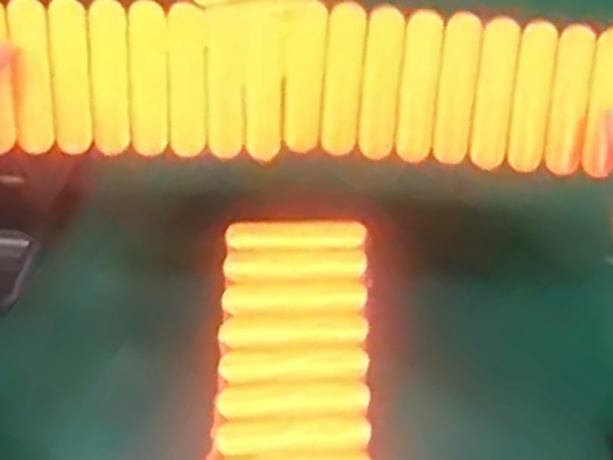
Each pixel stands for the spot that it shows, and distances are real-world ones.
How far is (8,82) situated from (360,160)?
147 millimetres

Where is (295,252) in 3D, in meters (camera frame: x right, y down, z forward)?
(-0.004, 0.010, 0.465)

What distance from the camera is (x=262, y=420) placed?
1.426ft

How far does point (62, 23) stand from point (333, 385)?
188 millimetres

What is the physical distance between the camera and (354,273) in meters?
0.46

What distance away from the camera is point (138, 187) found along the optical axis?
0.55 meters

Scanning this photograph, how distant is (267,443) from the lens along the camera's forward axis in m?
0.43

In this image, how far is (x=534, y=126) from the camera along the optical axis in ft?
1.36

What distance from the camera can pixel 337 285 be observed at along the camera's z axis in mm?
459

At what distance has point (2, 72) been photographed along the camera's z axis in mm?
422

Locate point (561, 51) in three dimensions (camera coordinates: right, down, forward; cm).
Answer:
(10.5, -7.3, 40.3)

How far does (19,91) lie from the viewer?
1.397 feet

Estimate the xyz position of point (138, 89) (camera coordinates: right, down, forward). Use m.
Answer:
(-0.068, -0.058, 0.424)

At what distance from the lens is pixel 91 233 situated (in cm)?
54.6
